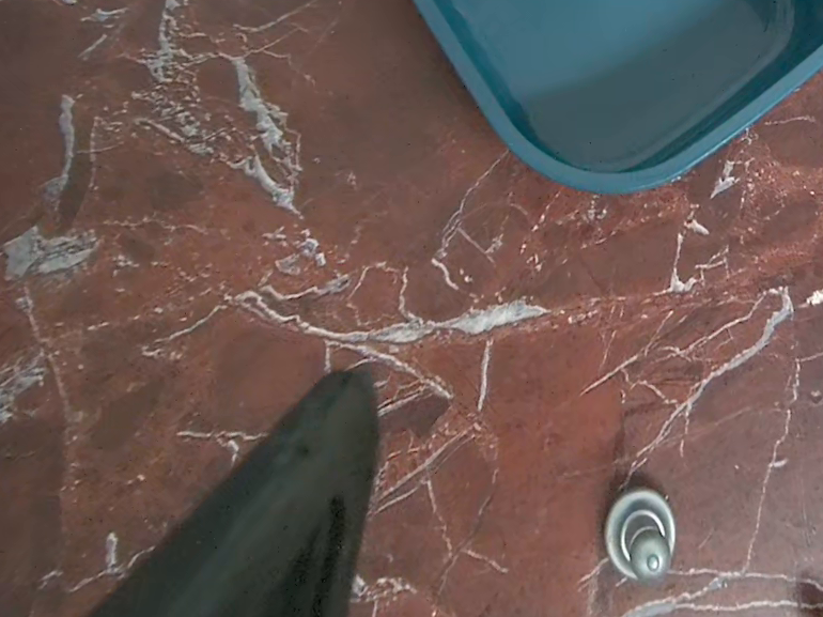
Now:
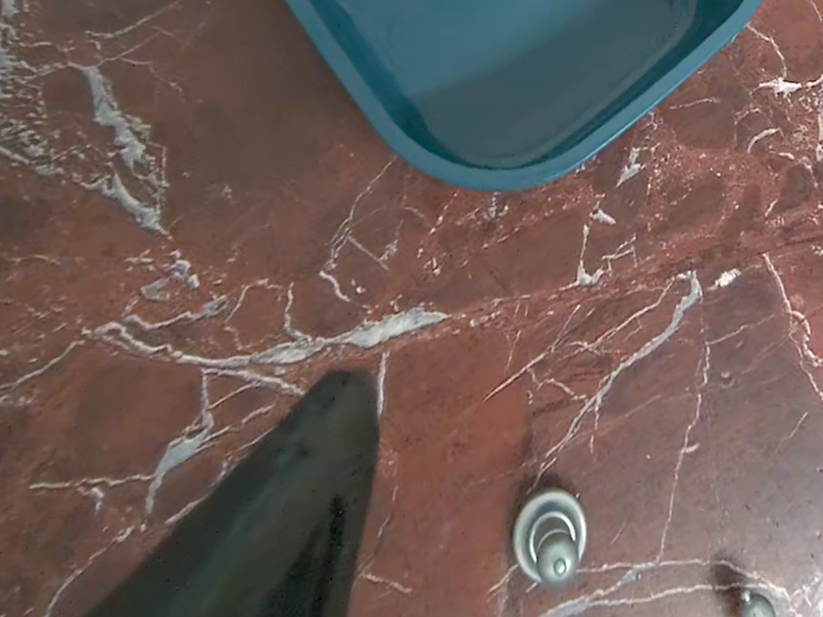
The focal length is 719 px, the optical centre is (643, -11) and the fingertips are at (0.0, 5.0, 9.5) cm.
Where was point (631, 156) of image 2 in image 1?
[725, 169]
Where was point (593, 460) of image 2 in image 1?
[683, 464]
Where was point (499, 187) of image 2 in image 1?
[599, 190]
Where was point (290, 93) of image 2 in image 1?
[410, 90]
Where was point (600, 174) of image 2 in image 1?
[695, 185]
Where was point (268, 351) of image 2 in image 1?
[384, 329]
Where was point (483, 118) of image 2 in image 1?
[585, 122]
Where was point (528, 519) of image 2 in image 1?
[620, 514]
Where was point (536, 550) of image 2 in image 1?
[627, 545]
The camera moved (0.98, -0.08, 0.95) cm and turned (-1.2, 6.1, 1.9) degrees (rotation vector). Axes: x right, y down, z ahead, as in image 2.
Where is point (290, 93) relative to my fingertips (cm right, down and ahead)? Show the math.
In image 1: (410, 90)
Lens distortion: small
With the camera's turn undone = (410, 90) rotated by (1.2, -6.1, -1.9) degrees = (326, 88)
Shift in x = 326 - 290 = 36 px
Pixels from centre = 326 - 643 = -317 px
Depth = (focal length × move right - pixels from centre × move ahead) / shift = (719 × 0.98 - (-317) × 0.95) / 36 = (704.62 - (-301.15)) / 36 = 1005.77 / 36 = 27.9 cm
Right of the camera ≈ -13.7 cm
Down from the camera ≈ 3.8 cm
From the fingertips = (right, down, depth) - fingertips = (-13.7, 3.8, 27.9) - (0.0, 5.0, 9.5) = (-13.7, -1.2, 18.4) cm
Between the fingers? no
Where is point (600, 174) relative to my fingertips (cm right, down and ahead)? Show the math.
In image 1: (695, 185)
Lens distortion: small
With the camera's turn undone = (695, 185) rotated by (1.2, -6.1, -1.9) degrees = (624, 168)
Shift in x = 624 - 600 = 24 px
Pixels from centre = 624 - 643 = -19 px
Depth = (focal length × move right - pixels from centre × move ahead) / shift = (719 × 0.98 - (-19) × 0.95) / 24 = (704.62 - (-18.05)) / 24 = 722.67 / 24 = 30.1 cm
Right of the camera ≈ -1.8 cm
Down from the camera ≈ 7.3 cm
From the fingertips = (right, down, depth) - fingertips = (-1.8, 7.3, 30.1) - (0.0, 5.0, 9.5) = (-1.8, 2.3, 20.6) cm
Between the fingers? no
